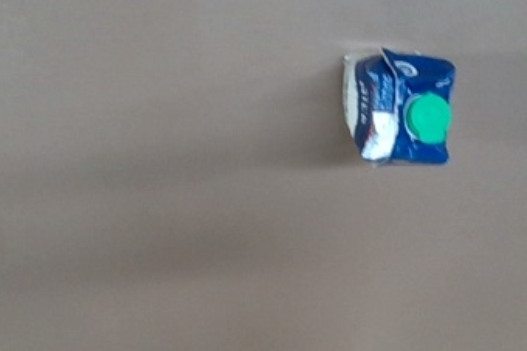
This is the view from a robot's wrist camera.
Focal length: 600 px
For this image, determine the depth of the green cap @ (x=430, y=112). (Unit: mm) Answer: around 429 mm
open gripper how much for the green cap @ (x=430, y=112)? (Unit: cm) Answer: around 3.2 cm
